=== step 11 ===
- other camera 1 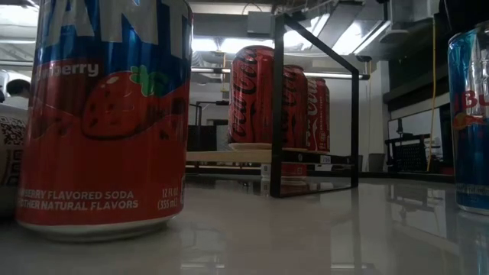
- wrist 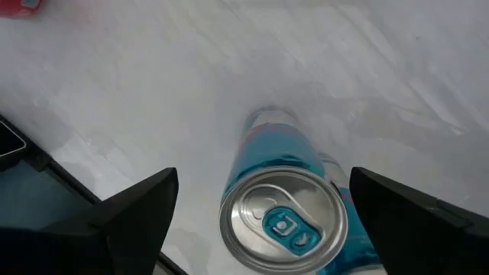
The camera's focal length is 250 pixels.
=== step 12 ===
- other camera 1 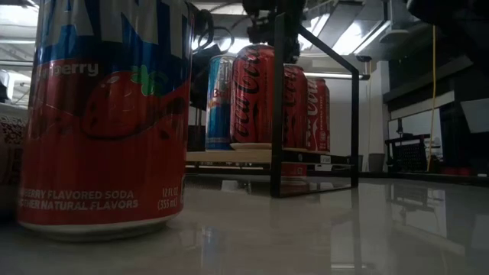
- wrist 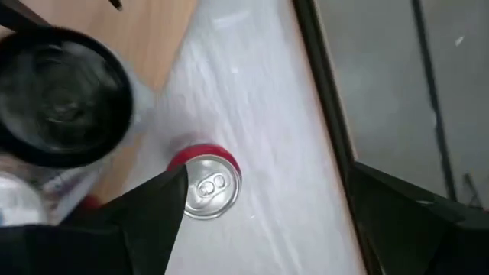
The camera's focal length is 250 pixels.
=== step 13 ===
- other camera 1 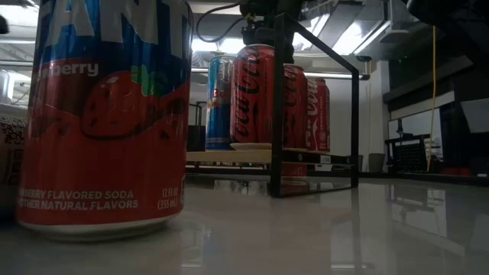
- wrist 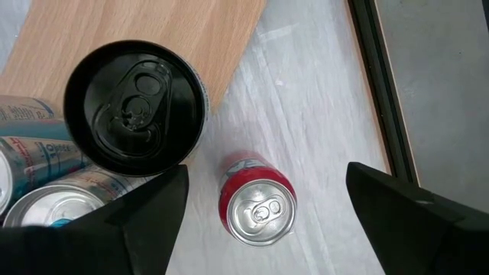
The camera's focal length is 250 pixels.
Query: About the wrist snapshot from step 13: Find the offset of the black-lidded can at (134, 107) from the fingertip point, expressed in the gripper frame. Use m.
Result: left by 0.056 m; up by 0.031 m; forward by 0.004 m
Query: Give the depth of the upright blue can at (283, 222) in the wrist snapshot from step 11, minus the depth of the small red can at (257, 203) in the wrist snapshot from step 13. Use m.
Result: -0.090 m
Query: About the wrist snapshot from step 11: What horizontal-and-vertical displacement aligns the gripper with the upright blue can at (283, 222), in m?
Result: right by 0.006 m; down by 0.012 m
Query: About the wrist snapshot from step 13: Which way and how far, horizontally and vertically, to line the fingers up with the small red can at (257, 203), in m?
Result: left by 0.000 m; down by 0.059 m
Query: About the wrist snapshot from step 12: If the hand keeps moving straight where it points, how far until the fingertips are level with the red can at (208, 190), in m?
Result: about 0.075 m
